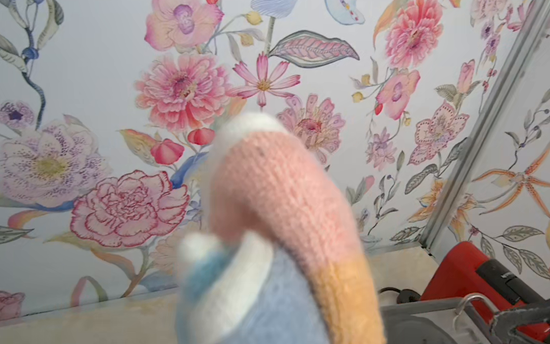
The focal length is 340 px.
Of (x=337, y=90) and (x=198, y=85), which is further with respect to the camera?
(x=337, y=90)

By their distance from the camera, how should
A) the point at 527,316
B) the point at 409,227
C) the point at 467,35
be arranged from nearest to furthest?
the point at 527,316 < the point at 467,35 < the point at 409,227

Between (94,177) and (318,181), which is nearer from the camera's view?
(318,181)

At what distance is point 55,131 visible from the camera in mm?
460

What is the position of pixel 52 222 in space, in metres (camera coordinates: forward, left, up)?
(0.513, 0.300, -0.066)

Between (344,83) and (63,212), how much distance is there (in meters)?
0.463

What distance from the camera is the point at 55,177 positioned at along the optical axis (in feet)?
1.596

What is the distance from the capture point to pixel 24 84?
42.6 centimetres

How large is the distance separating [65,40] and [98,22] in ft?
0.131

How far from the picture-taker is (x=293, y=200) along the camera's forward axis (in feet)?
0.215

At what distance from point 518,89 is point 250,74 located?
636 mm

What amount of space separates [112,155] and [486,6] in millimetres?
706

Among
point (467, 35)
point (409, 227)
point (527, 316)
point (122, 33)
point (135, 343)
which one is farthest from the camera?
point (409, 227)

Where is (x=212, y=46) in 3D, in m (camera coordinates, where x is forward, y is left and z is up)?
(0.482, 0.080, 0.156)

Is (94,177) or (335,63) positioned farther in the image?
(335,63)

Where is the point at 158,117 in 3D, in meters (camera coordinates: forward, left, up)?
(0.499, 0.155, 0.069)

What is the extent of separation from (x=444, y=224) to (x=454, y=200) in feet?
0.246

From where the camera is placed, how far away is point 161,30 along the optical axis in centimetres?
44.9

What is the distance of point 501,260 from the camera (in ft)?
2.516

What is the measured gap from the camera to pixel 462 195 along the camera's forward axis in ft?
2.831

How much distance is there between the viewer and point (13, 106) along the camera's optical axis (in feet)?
1.417

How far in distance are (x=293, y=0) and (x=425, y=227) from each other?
70.5 cm

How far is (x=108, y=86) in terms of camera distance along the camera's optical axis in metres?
0.458
